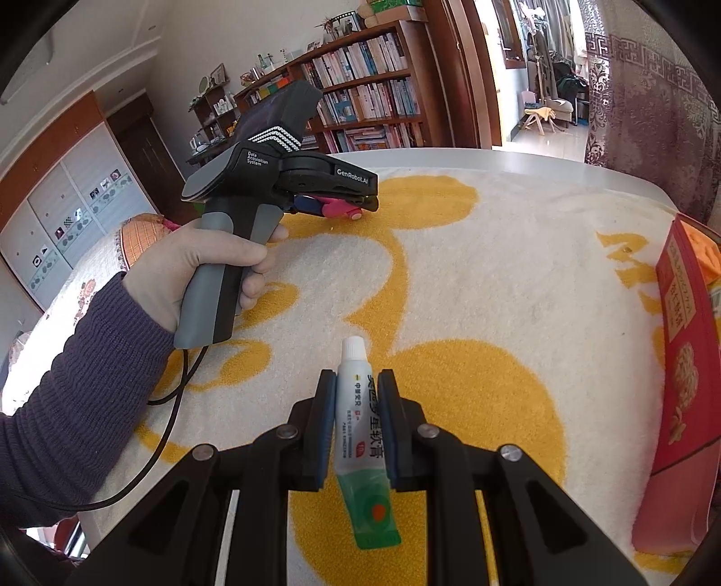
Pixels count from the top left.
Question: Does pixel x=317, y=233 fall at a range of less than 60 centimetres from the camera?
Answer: yes

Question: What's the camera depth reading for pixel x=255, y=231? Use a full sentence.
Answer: The distance from the camera to pixel x=255, y=231 is 18.5 centimetres.

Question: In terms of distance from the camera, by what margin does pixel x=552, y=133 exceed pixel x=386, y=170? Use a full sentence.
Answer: The distance from the camera to pixel x=552, y=133 exceeds that to pixel x=386, y=170 by 175.7 centimetres.

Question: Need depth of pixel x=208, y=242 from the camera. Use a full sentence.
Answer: In camera coordinates, pixel x=208, y=242 has a depth of 15.0 centimetres.

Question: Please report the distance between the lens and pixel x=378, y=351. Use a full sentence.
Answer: The distance from the camera to pixel x=378, y=351 is 17.2 centimetres.

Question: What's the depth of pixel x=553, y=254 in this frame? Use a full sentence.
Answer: The depth of pixel x=553, y=254 is 18.2 centimetres.

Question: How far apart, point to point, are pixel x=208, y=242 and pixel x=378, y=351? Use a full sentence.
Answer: The real-world distance between pixel x=208, y=242 and pixel x=378, y=351 is approximately 12.6 centimetres.

